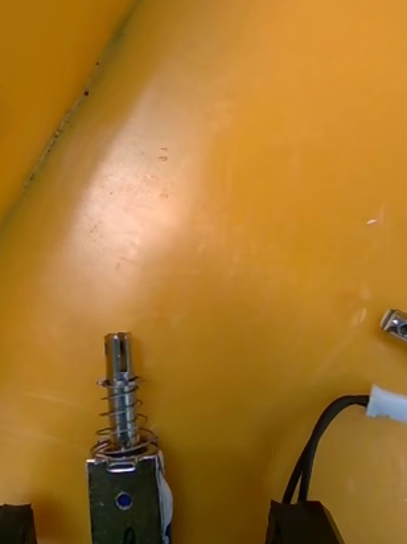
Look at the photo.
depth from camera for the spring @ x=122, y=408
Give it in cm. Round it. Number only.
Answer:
11
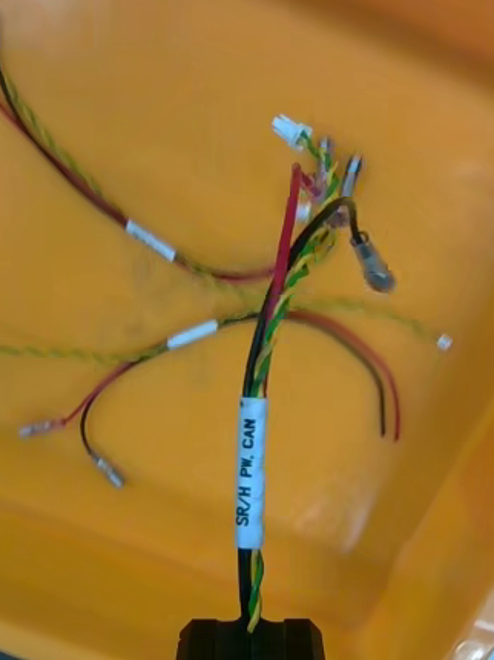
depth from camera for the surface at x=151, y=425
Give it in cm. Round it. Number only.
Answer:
29
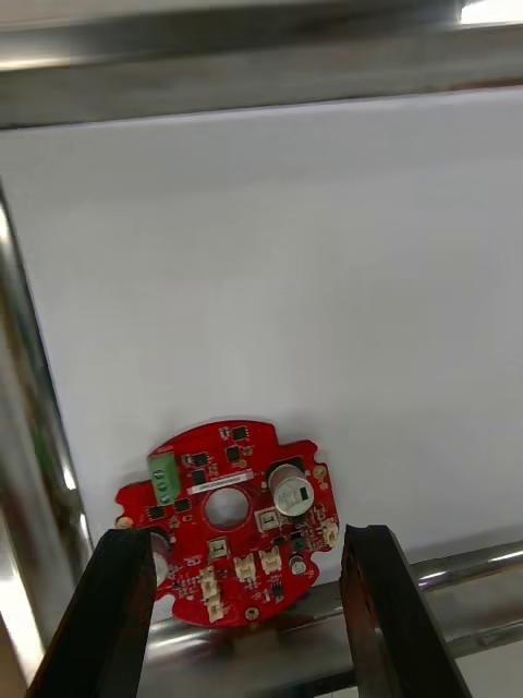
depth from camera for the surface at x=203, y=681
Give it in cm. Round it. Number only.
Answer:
19
